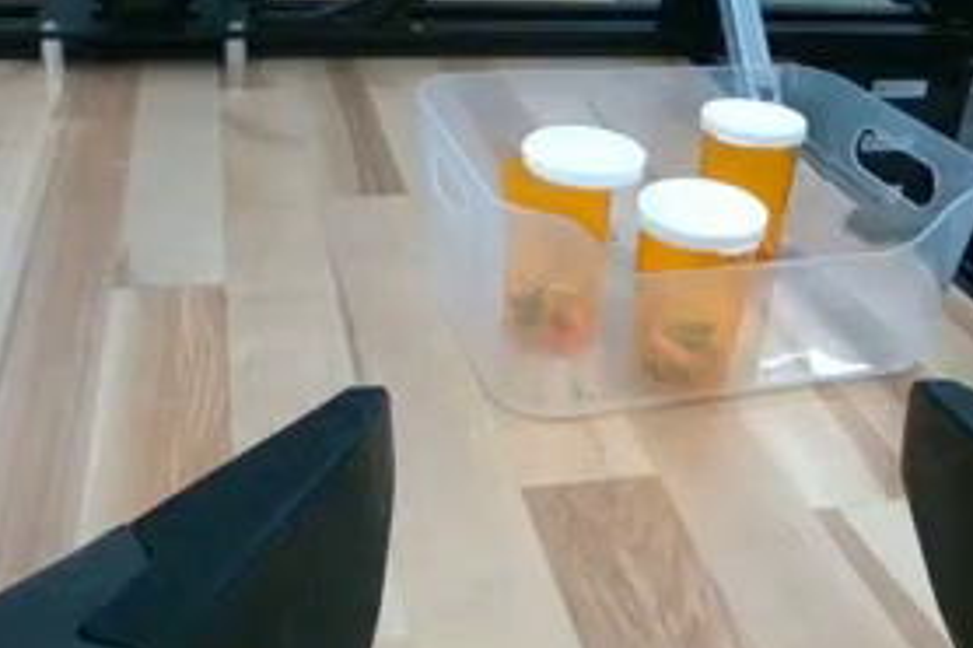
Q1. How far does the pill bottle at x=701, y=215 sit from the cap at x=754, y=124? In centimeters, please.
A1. I get 5.8 centimeters.

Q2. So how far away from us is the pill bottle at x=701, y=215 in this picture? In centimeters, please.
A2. The camera is 39.6 centimeters from the pill bottle at x=701, y=215.

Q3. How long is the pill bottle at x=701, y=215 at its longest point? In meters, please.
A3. It measures roughly 0.075 meters.

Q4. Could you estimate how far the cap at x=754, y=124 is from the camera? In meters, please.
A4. The cap at x=754, y=124 sits about 0.435 meters away.

